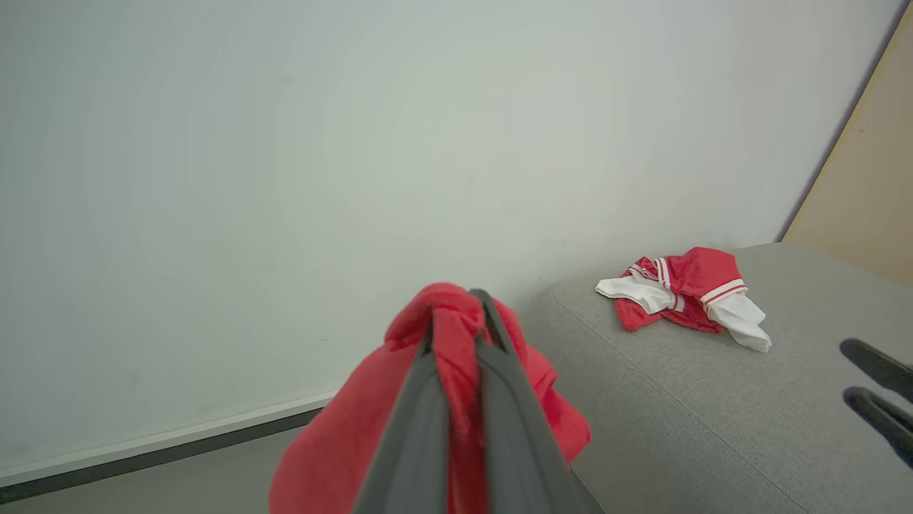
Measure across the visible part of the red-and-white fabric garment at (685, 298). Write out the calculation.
Physical size ≈ 12.5 cm
Edges: (681, 325), (694, 249)
Apparent size = sqrt((694 - 681)^2 + (325 - 249)^2) = 77 px
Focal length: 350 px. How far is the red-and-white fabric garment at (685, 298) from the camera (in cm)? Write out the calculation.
Depth = focal length * physical size / apparent size = 350 * 12.5 / 77 = 56.8 cm
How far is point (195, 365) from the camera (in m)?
0.543
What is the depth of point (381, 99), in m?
0.487
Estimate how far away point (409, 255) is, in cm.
63.0
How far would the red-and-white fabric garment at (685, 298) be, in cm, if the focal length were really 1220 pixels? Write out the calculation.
Depth = focal length * physical size / apparent size = 1220 * 12.5 / 77 = 198.1 cm
